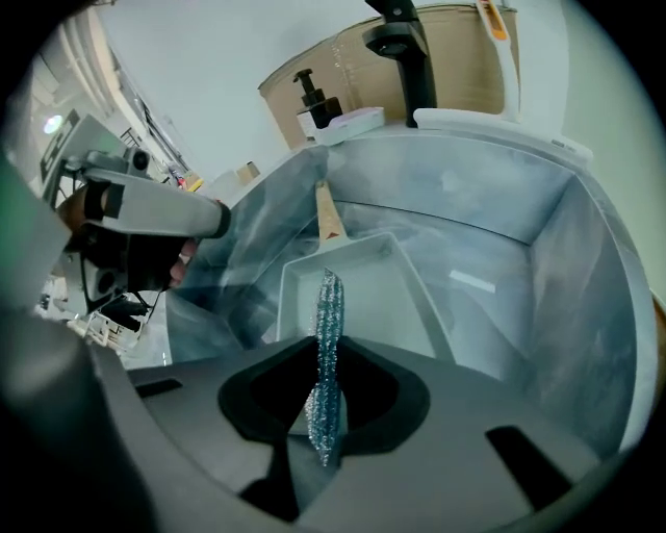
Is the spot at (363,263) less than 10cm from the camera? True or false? false
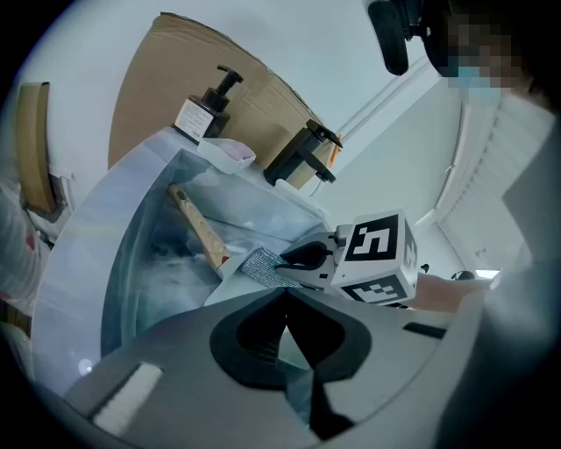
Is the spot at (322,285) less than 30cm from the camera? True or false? true
